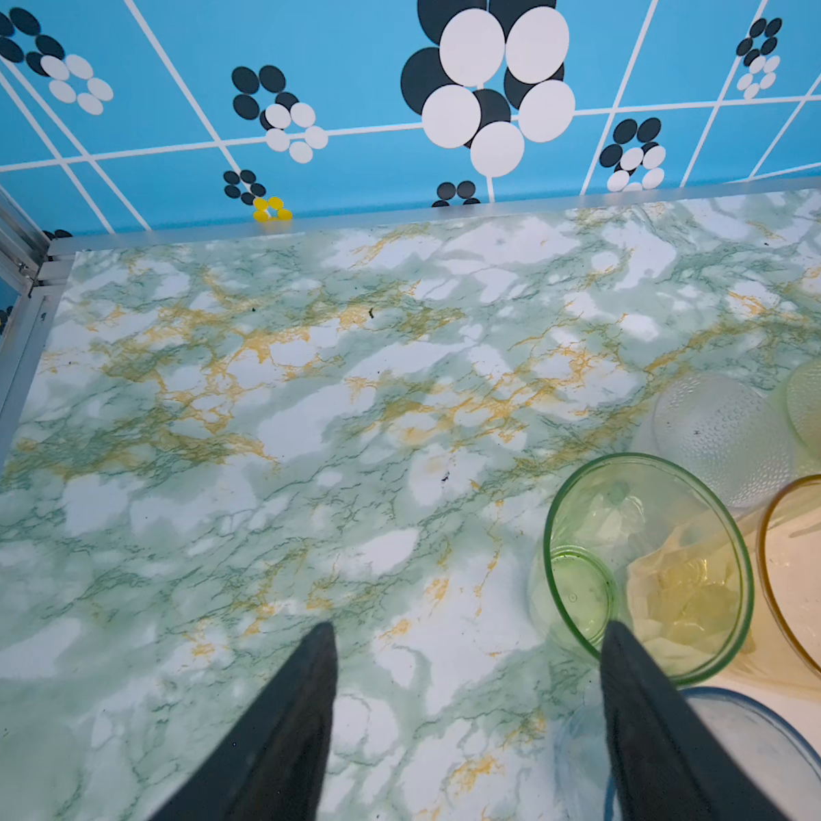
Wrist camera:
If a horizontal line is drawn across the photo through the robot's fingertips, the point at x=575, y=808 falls below it.
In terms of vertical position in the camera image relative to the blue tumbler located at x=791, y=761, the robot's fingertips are further up.
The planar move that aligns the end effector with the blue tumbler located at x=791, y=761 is 11 cm to the right and 9 cm down.
